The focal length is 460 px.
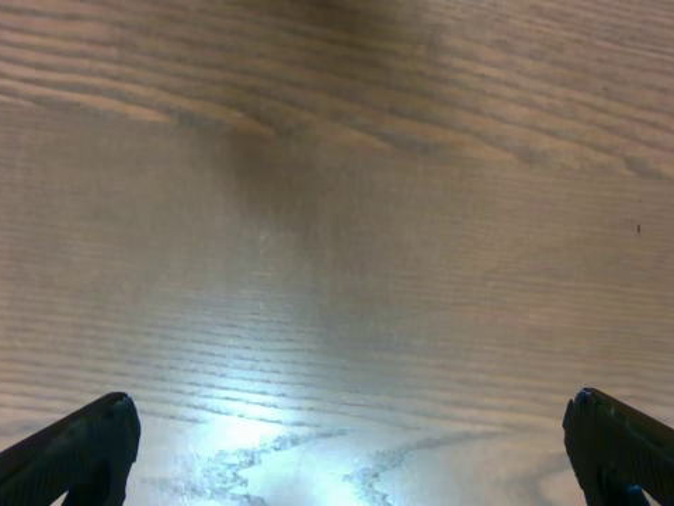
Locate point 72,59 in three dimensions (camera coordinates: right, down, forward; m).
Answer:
(-0.156, -0.114, 0.273)

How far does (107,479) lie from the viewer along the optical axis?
8.6 cm

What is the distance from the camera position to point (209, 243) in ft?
0.923

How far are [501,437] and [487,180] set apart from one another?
0.172 metres

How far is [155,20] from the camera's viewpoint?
0.278m

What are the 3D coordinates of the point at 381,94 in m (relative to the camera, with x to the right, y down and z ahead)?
(0.028, -0.101, 0.292)

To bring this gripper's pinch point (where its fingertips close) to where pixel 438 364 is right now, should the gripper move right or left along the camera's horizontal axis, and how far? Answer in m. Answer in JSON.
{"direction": "right", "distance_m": 0.064}

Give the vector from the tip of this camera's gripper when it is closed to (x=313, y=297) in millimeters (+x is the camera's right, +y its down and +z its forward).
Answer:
(-17, -6, 193)

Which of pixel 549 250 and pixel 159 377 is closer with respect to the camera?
pixel 159 377

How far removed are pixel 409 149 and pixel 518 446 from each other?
8.31 inches

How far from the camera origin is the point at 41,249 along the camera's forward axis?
272mm

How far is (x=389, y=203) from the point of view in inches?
11.51

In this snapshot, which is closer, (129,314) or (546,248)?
(129,314)

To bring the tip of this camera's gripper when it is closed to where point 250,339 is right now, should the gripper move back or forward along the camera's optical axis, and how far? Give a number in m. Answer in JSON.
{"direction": "forward", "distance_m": 0.189}

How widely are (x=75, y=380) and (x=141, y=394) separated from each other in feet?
0.127

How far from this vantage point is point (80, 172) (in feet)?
0.898

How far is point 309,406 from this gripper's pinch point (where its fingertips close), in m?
0.203

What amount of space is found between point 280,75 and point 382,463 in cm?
25.5

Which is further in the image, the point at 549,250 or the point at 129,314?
the point at 549,250

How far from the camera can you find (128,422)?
9.4 cm

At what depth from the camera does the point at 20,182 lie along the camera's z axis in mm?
270

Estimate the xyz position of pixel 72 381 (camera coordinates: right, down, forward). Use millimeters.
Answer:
(-157, 76, 274)

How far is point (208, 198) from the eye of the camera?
11.07 inches

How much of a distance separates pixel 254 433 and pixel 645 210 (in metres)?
0.304

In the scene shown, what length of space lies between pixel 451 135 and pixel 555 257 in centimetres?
10.9
